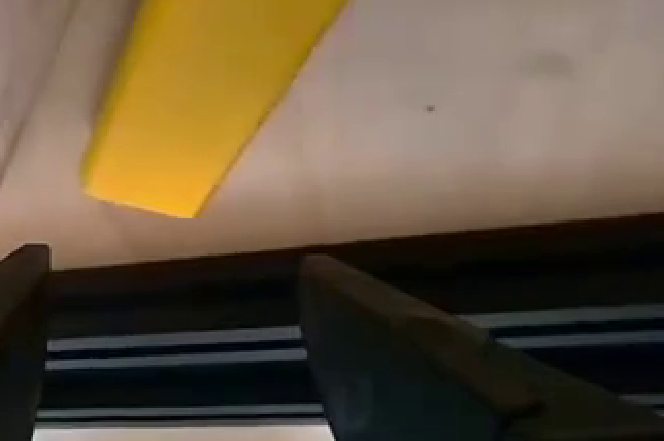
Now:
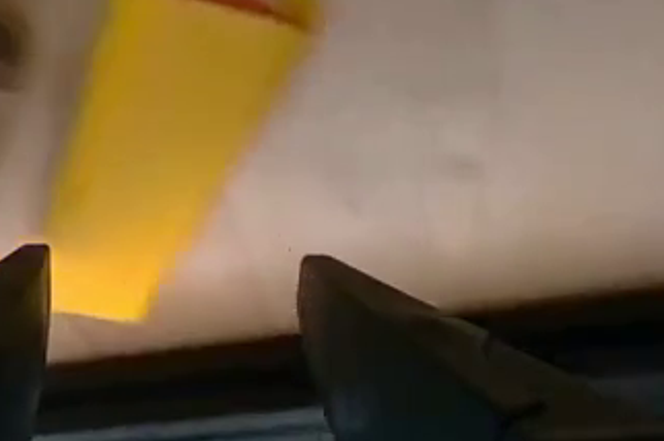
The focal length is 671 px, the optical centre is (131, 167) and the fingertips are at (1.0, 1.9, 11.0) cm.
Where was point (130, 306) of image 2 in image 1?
[185, 203]
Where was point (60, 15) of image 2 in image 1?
out of view
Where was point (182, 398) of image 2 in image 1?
[225, 305]
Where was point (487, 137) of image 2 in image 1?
[593, 33]
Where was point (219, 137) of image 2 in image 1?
[306, 11]
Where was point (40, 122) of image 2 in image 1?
out of view
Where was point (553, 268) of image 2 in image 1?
[634, 187]
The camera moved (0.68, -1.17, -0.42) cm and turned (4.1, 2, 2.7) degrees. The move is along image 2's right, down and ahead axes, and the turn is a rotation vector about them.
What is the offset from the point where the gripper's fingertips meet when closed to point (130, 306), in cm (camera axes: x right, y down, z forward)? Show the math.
Match in image 1: (185, 203)
Lens distortion: small
Corrected for the turn = (185, 203) rotated by (-4.1, -2, -2.7) degrees = (165, 249)
Disparity in y = 249 - 306 = -57 px
Pixels from centre = 249 - 167 = 82 px
Depth = (focal length · move down - pixels from centre · move ahead) / disparity = (671 · (-1.17) - 82 · (-0.42)) / (-57) = (-785.07 - (-34.44)) / (-57) = -750.63 / (-57) = 13.2 cm
Right of the camera = (x - centre x) · depth / focal length = (130 - 131) · 13.2 / 671 = 0.0 cm
Down from the camera = (y - centre y) · depth / focal length = (306 - 167) · 13.2 / 671 = 2.7 cm
From the fingertips = (right, down, depth) - fingertips = (0.0, 2.7, 13.2) - (1.0, 1.9, 11.0) = (-1.0, 0.8, 2.2) cm
Would the fingertips close on that exact spot? no
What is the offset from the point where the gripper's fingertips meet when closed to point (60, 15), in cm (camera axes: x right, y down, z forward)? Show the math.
Match in image 1: out of view, so can't triangulate
Depth ≈ 9.5 cm
Right of the camera = (x - centre x) · depth / focal length = (60 - 131) · 9.5 / 671 = -1.0 cm
Down from the camera = (y - centre y) · depth / focal length = (15 - 167) · 9.5 / 671 = -2.2 cm
From the fingertips = (right, down, depth) - fingertips = (-1.0, -2.2, 9.5) - (1.0, 1.9, 11.0) = (-2.0, -4.1, -1.5) cm
Would the fingertips close on that exact spot? no
